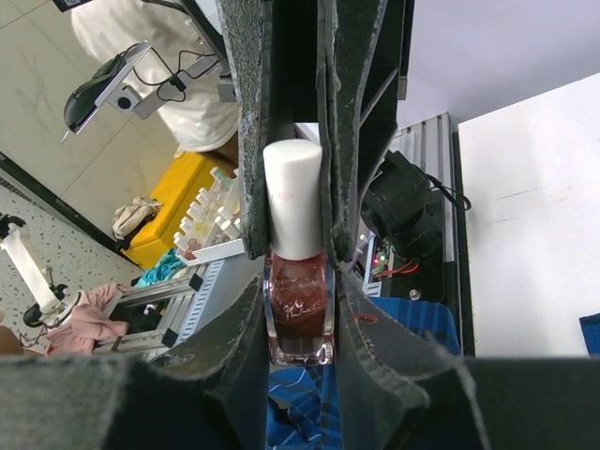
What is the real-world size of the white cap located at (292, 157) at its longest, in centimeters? 3.2 centimeters.
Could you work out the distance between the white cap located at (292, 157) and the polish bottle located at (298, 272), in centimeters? 3.2 centimeters.
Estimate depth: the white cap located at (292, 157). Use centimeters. 9.9 centimeters.
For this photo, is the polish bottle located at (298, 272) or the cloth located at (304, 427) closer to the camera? The polish bottle.
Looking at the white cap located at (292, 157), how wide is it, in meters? 0.013 meters.
